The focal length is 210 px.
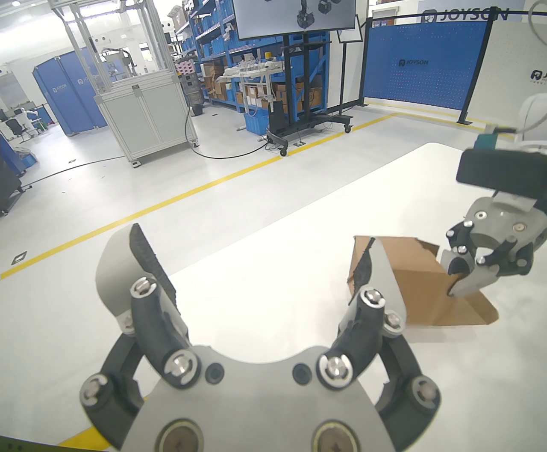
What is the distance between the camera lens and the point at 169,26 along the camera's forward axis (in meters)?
4.999

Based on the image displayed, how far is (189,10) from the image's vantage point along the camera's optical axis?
396.3 cm

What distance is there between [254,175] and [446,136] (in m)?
2.157

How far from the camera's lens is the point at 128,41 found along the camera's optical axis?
3.160 metres

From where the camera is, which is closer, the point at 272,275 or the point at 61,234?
the point at 272,275

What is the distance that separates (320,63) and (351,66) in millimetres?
675

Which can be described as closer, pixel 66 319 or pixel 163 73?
pixel 66 319

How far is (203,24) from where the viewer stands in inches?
154.20

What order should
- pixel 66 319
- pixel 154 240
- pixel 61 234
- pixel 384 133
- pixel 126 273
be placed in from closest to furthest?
pixel 126 273
pixel 66 319
pixel 154 240
pixel 61 234
pixel 384 133

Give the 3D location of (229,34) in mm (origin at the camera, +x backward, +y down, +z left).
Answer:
(-3233, -3245, 534)

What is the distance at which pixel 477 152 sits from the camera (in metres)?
0.159

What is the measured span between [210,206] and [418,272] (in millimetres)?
1630

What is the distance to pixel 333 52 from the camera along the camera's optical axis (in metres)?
2.605

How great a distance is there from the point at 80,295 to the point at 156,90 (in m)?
2.445

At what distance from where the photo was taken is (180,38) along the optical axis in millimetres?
5297

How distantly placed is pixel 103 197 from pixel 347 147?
2.667m

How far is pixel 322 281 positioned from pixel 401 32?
3.711 metres

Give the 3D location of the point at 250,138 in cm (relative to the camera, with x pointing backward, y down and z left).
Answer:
(-284.9, -128.4, 15.0)

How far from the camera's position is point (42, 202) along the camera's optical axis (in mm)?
2255

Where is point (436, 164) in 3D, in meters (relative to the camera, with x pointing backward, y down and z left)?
(-0.600, -0.200, -0.538)

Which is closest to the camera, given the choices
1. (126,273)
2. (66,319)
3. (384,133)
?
(126,273)

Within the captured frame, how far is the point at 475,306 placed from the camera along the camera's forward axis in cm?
23.3

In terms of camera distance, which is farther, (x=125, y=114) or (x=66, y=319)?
(x=125, y=114)
